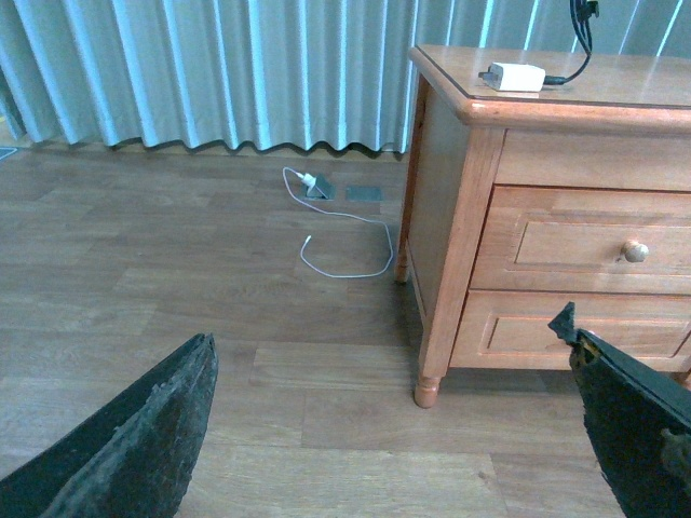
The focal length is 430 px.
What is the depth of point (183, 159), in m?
1.686
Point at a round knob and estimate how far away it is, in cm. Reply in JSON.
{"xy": [634, 250], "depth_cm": 52.1}
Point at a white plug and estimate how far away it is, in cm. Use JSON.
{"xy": [502, 76], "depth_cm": 44.0}
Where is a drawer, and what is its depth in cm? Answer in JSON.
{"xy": [551, 240], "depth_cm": 52.6}
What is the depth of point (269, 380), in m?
0.774
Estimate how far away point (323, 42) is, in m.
1.490
